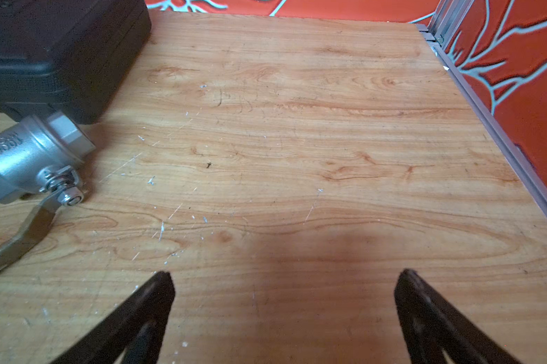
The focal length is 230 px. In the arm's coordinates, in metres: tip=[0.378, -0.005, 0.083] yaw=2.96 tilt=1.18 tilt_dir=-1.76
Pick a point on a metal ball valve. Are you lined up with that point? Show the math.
Metal ball valve: pixel (26, 156)
Where the gripper would land if it went straight down: (282, 313)
Offset right in the image ≈ -0.180 m
Offset up in the image ≈ 0.076 m
Image right, in the arm's axes = (cos(yaw), sin(yaw)) = (cos(2.96), sin(2.96)) = (-0.984, 0.181)
Image up, in the arm's axes = (-sin(yaw), cos(yaw)) = (-0.181, -0.984)
Move = offset right × image right + offset up × image up = -0.180 × (-0.984, 0.181) + 0.076 × (-0.181, -0.984) = (0.163, -0.107) m
New position = tip + move = (0.378, -0.005) + (0.163, -0.107) = (0.541, -0.112) m
Distance to move = √(0.163² + (-0.107)²) = 0.195 m
Lined up (within 0.02 m)? 0.195 ≥ 0.02, so no
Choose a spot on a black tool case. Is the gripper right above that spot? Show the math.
Black tool case: pixel (36, 36)
Where the gripper would land if it went straight down: (282, 313)
Offset right in the image ≈ -0.211 m
Offset up in the image ≈ 0.167 m
Image right, in the arm's axes = (cos(yaw), sin(yaw)) = (cos(2.96), sin(2.96)) = (-0.984, 0.181)
Image up, in the arm's axes = (-sin(yaw), cos(yaw)) = (-0.181, -0.984)
Move = offset right × image right + offset up × image up = -0.211 × (-0.984, 0.181) + 0.167 × (-0.181, -0.984) = (0.177, -0.203) m
New position = tip + move = (0.378, -0.005) + (0.177, -0.203) = (0.555, -0.208) m
Distance to move = √(0.177² + (-0.203)²) = 0.269 m
Lined up (within 0.02 m)? 0.269 ≥ 0.02, so no
